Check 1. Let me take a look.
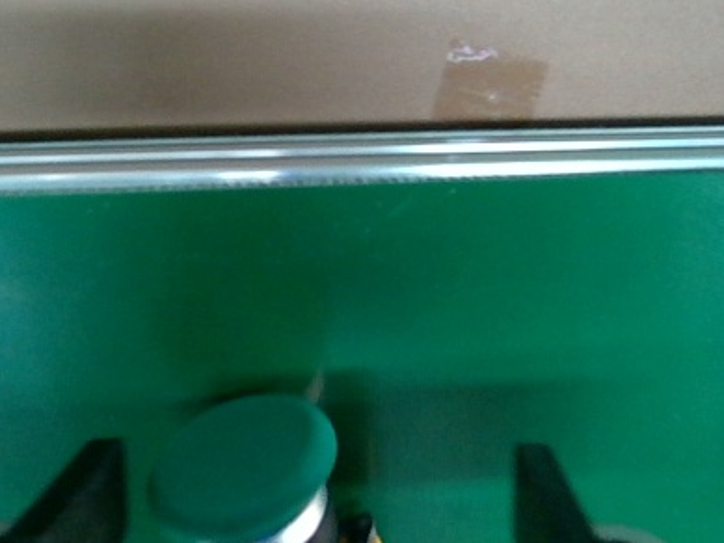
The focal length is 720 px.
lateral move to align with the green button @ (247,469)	Left: 0.014 m.
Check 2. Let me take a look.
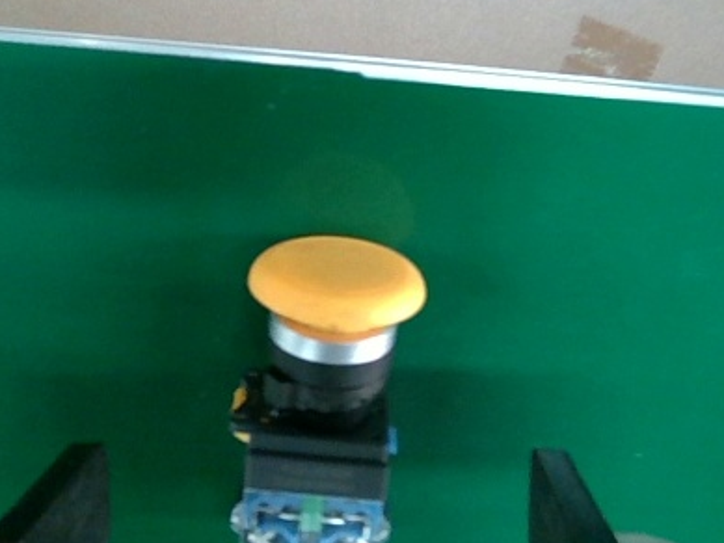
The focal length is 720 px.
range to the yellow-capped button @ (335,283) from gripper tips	0.043 m.
